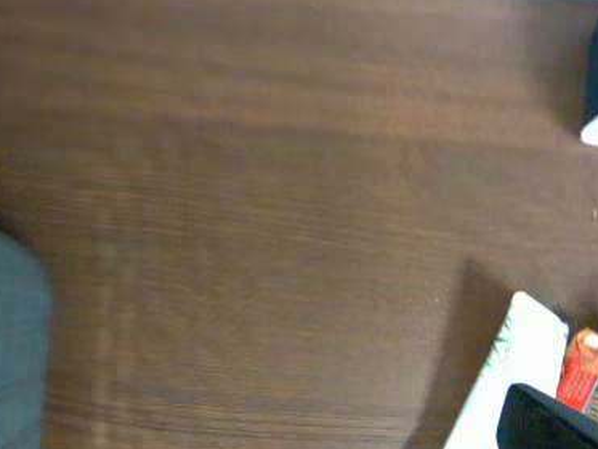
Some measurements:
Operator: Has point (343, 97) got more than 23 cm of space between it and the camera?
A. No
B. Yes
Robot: B
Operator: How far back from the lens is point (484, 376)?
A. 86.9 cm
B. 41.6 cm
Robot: B
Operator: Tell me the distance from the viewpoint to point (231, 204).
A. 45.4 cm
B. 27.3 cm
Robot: A
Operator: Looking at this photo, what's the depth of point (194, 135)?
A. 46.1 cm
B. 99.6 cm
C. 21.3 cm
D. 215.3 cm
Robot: A
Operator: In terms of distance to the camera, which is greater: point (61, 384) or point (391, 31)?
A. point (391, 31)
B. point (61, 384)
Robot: A
